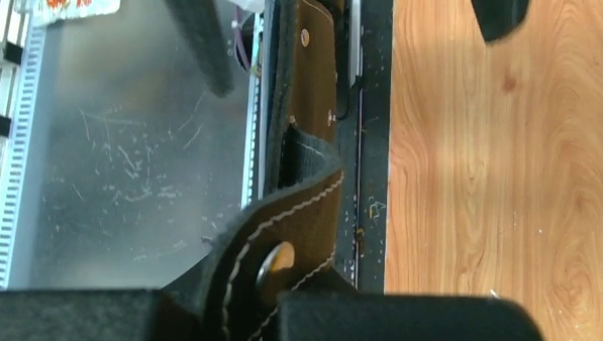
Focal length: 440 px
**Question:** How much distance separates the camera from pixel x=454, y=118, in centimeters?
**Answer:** Its depth is about 43.6 centimeters.

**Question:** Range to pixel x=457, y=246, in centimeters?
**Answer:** The camera is 41.8 centimeters from pixel x=457, y=246.

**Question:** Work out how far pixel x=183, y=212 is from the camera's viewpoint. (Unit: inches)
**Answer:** About 20.0 inches.

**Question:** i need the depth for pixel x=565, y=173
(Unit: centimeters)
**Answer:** 40.1 centimeters from the camera.

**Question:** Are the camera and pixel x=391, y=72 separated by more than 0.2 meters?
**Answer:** Yep

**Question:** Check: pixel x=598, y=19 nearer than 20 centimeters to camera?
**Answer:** Nope

